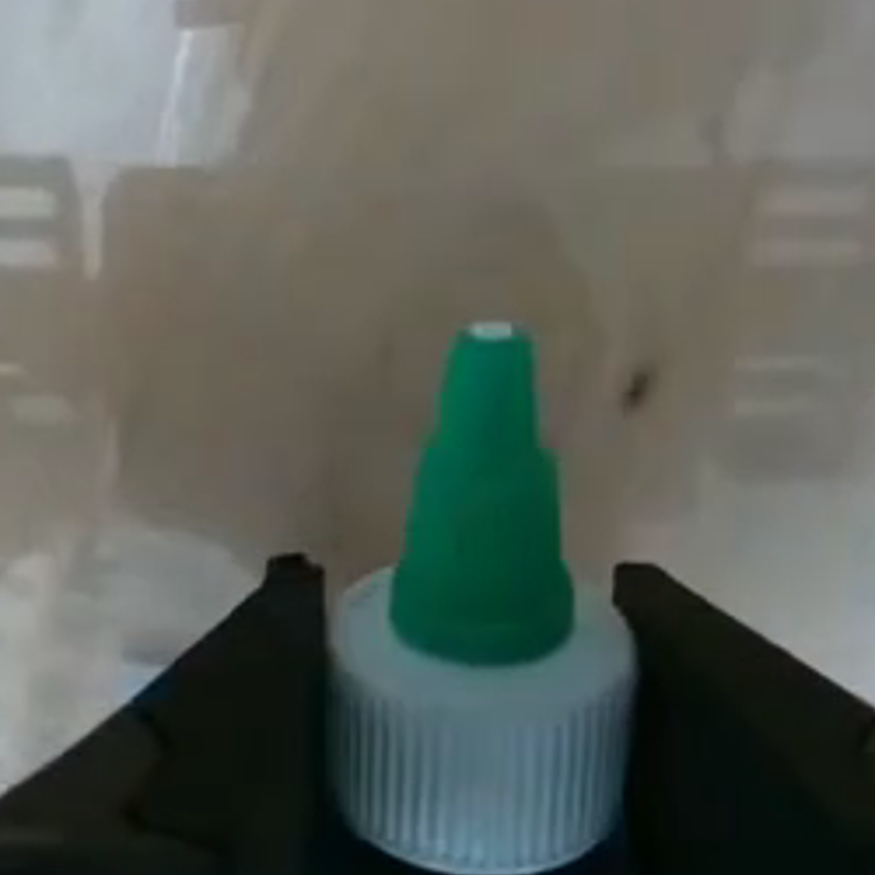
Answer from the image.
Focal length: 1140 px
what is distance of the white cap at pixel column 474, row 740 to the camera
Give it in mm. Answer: About 83 millimeters.
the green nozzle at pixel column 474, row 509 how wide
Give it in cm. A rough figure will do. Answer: About 1 centimeter.
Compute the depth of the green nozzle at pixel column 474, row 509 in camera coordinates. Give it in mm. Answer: About 87 millimeters.
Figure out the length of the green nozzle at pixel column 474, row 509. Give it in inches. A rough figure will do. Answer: About 1 inch.
